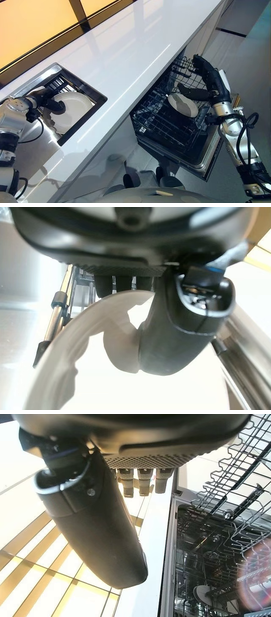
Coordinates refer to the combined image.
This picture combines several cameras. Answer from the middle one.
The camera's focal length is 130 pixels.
The surface at x=81, y=217 is at a depth of 4.1 cm.
Relative to the camera, the surface at x=153, y=226 sits at a depth of 4.5 cm.
Taking depth into account, the surface at x=143, y=374 and the surface at x=81, y=217 are 10.4 cm apart.
